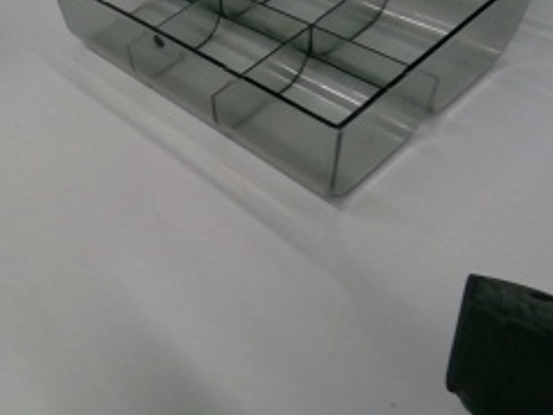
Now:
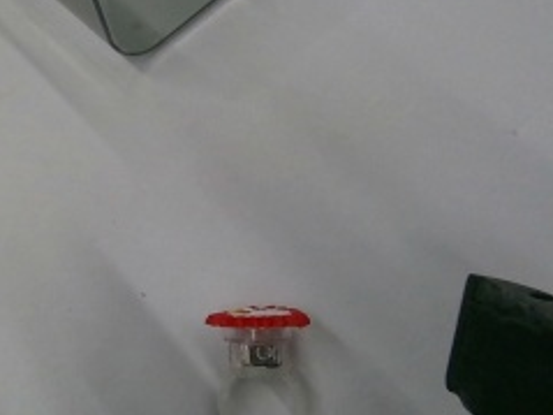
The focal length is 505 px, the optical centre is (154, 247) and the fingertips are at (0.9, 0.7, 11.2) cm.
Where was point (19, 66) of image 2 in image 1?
[226, 205]
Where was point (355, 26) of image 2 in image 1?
[522, 173]
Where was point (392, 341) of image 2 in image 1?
out of view
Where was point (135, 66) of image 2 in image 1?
[333, 205]
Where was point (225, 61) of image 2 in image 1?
[414, 202]
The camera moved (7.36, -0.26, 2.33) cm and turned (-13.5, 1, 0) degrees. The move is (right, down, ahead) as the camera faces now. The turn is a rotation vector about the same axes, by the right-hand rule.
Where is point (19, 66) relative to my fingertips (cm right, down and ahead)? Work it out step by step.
Same point in image 1: (226, 205)
Lens distortion: small
Without the rotation = (226, 205) rotated by (13.5, -1, 0) degrees = (220, 81)
Disparity in x = 220 - 19 = 201 px
Pixels from centre = 220 - 154 = 66 px
Depth = (focal length * move right - pixels from centre * move ahead) / disparity = (505 * 7.36 - 66 * 2.33) / 201 = (3716.8 - 153.78) / 201 = 3563.02 / 201 = 17.7 cm
Right of the camera = (x - centre x) * depth / focal length = (19 - 154) * 17.7 / 505 = -4.7 cm
Down from the camera = (y - centre y) * depth / focal length = (66 - 247) * 17.7 / 505 = -6.3 cm
From the fingertips = (right, down, depth) - fingertips = (-4.7, -6.3, 17.7) - (0.9, 0.7, 11.2) = (-5.6, -7.0, 6.5) cm
Between the fingers? no
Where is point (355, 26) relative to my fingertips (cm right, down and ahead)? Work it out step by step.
Same point in image 1: (522, 173)
Lens distortion: small
Without the rotation = (522, 173) rotated by (13.5, -1, 0) degrees = (532, 47)
Disparity in x = 532 - 355 = 177 px
Pixels from centre = 532 - 154 = 378 px
Depth = (focal length * move right - pixels from centre * move ahead) / disparity = (505 * 7.36 - 378 * 2.33) / 177 = (3716.8 - 880.74) / 177 = 2836.06 / 177 = 16.0 cm
Right of the camera = (x - centre x) * depth / focal length = (355 - 154) * 16.0 / 505 = 6.4 cm
Down from the camera = (y - centre y) * depth / focal length = (26 - 247) * 16.0 / 505 = -7.0 cm
From the fingertips = (right, down, depth) - fingertips = (6.4, -7.0, 16.0) - (0.9, 0.7, 11.2) = (5.5, -7.7, 4.8) cm
Between the fingers? no
